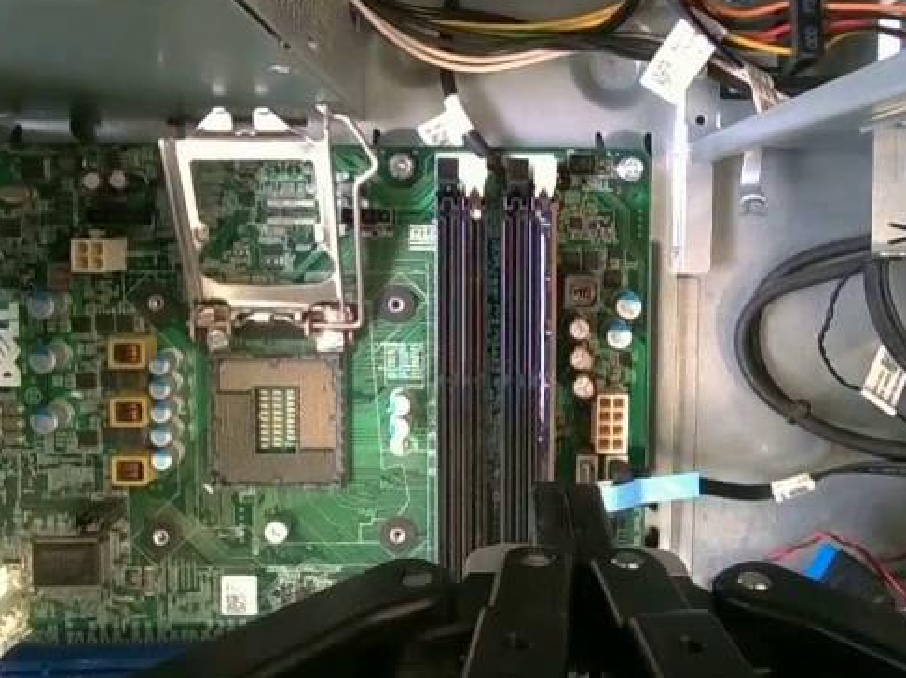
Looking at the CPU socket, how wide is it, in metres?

about 0.041 m

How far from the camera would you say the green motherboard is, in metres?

about 0.228 m

